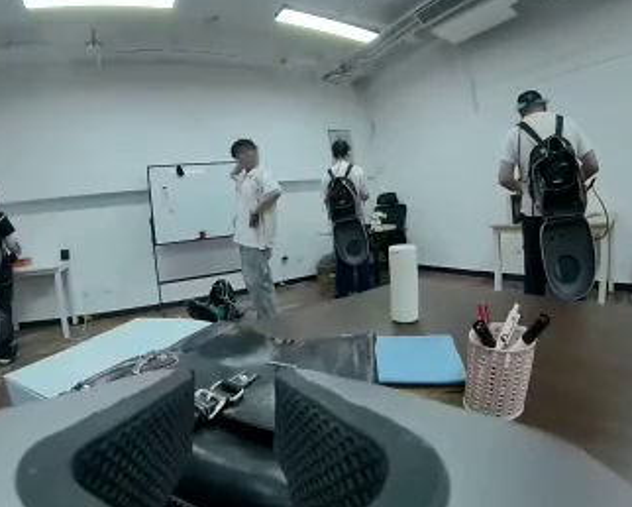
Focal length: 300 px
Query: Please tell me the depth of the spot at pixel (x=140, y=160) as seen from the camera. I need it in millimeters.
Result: 2956 millimeters
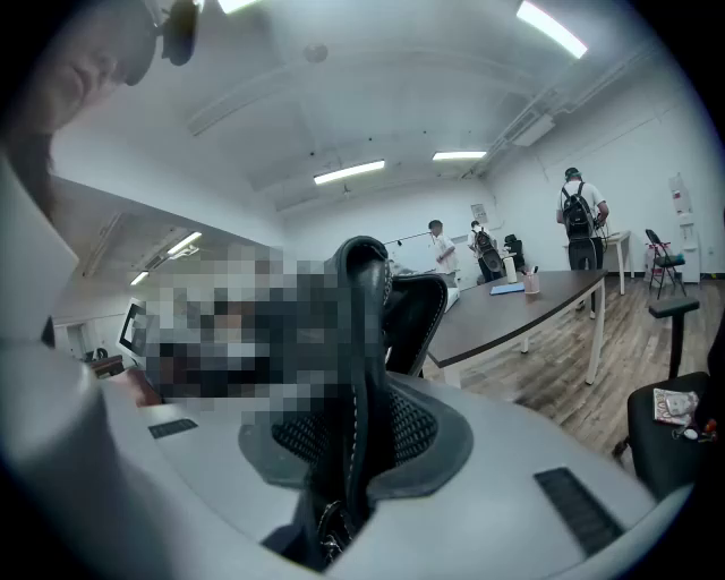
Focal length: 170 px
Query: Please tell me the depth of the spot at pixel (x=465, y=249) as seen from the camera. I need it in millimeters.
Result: 4184 millimeters
